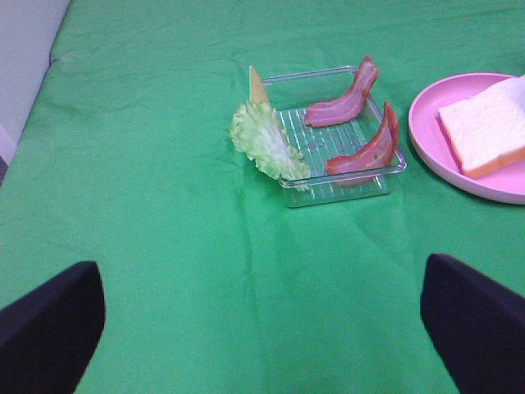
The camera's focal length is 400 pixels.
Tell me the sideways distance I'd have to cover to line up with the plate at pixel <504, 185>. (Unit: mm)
271 millimetres right
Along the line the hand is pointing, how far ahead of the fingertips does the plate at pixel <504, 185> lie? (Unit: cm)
31.1 centimetres
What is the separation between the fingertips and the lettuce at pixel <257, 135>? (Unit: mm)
326 millimetres
